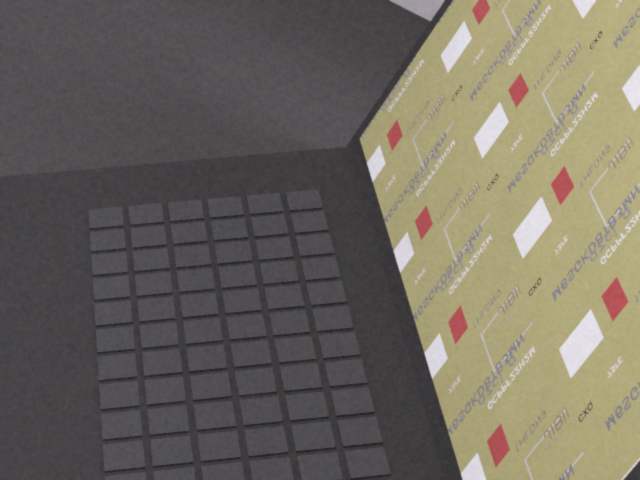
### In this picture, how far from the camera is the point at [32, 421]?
73.1 cm

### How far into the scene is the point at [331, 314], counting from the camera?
78.5 cm

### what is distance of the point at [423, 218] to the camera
79.7 cm

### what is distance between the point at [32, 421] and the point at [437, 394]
16.6 cm

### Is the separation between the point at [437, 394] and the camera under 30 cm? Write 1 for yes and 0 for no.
0

